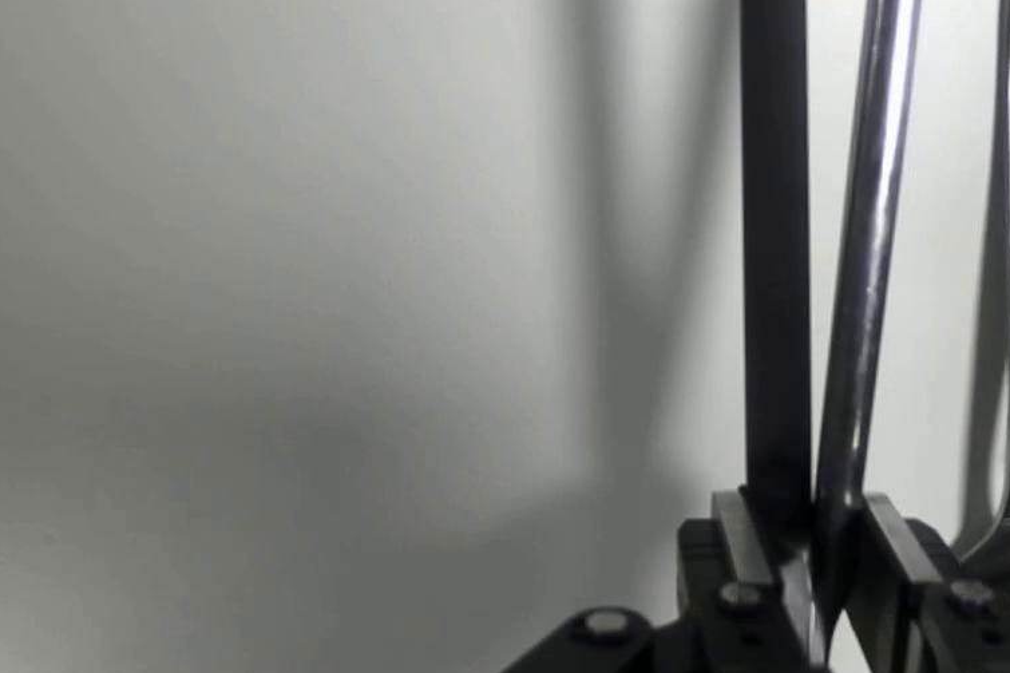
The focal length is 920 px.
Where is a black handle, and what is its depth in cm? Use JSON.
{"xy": [777, 244], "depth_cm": 15.5}
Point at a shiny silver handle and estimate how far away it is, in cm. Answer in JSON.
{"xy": [871, 244], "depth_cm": 15.0}
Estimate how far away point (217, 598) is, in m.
0.224
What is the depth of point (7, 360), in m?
0.199
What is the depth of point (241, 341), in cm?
20.0
